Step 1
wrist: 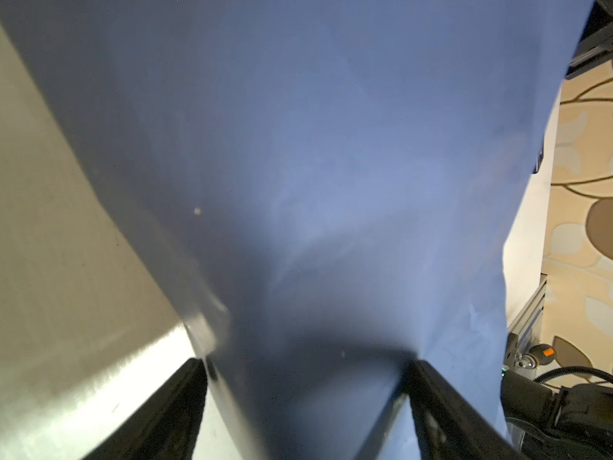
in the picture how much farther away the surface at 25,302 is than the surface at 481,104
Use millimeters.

20

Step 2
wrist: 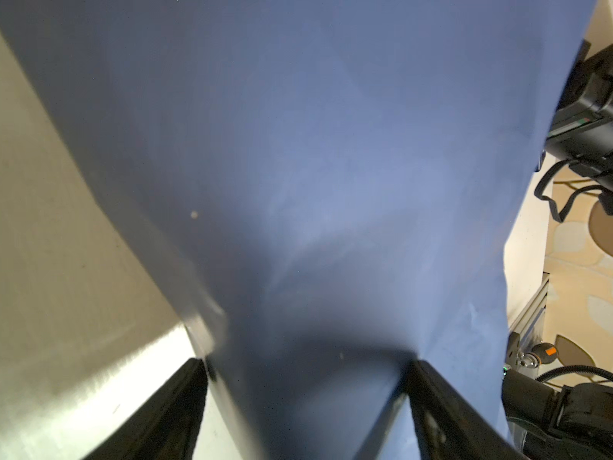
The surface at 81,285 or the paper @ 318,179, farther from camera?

surface at 81,285

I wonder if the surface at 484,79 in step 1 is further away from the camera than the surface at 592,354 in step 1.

no

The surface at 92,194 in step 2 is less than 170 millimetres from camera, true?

yes

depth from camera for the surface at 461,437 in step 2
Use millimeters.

61

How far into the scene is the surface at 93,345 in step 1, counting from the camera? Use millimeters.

95

